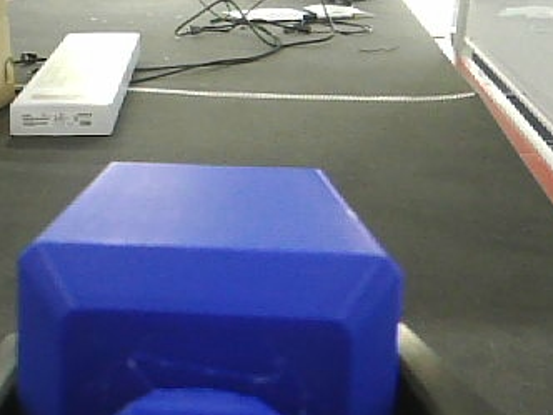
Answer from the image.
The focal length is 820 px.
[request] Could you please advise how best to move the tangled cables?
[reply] Lift gently, without pulling or snagging.
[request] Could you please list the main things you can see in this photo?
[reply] There is a large blue object with angled faces, a flat white box, some tangled black cables and a thin pale cord on a dark surface.
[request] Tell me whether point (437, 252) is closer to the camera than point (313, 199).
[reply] No.
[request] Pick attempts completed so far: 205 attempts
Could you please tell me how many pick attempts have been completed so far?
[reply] 205 attempts
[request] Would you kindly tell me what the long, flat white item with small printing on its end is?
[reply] A white box.
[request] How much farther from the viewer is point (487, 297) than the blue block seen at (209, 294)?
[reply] 0.614 m.
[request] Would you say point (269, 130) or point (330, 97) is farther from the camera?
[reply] Point (330, 97).
